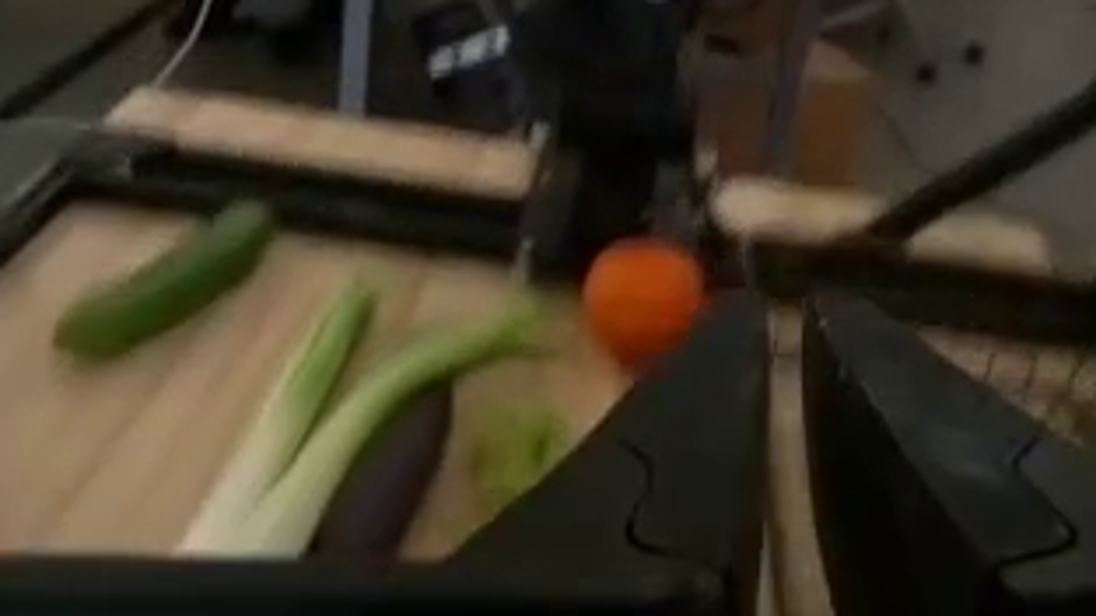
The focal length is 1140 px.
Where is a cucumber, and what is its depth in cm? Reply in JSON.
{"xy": [211, 260], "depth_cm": 68.3}
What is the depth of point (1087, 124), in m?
0.741
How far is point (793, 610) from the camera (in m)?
0.547
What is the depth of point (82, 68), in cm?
288.4
